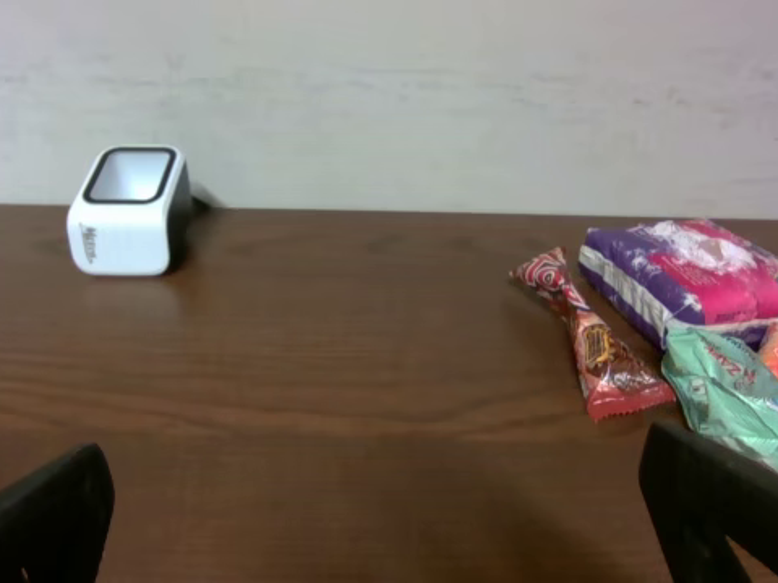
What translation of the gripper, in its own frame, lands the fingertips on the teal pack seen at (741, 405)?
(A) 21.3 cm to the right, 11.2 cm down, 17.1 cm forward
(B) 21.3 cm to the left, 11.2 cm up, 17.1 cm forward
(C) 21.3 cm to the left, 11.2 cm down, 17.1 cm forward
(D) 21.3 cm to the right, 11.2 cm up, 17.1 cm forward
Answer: A
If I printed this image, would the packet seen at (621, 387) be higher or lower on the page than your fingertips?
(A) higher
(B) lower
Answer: A
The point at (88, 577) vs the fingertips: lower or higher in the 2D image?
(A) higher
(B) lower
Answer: B
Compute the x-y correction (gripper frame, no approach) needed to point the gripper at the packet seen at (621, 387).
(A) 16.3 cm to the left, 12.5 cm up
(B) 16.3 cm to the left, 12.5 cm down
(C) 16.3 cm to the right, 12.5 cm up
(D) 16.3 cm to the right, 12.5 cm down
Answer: D
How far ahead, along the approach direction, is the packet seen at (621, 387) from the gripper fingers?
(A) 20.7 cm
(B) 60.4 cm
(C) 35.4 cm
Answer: A
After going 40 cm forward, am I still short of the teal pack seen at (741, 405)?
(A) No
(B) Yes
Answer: A
